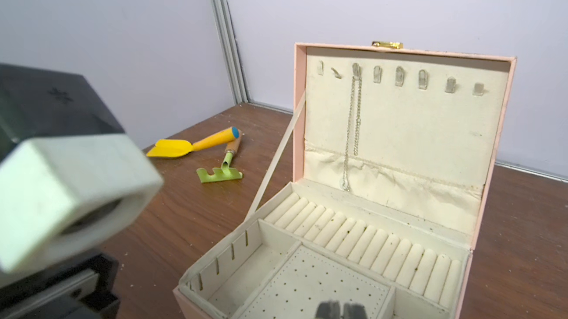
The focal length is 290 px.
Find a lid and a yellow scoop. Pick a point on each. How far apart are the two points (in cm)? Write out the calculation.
Lid: pixel (398, 132), depth ≈ 33.0 cm
Yellow scoop: pixel (167, 147), depth ≈ 65.8 cm
Offset in the image plane ≈ 43.6 cm
Depth offset = 65.8 - 33.0 = 32.8 cm
Distance = √(offset in the image plane² + depth offset²) = √(43.6² + 32.8²) = 54.6 cm
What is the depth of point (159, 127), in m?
0.72
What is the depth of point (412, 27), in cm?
55.2
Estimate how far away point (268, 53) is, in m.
0.78
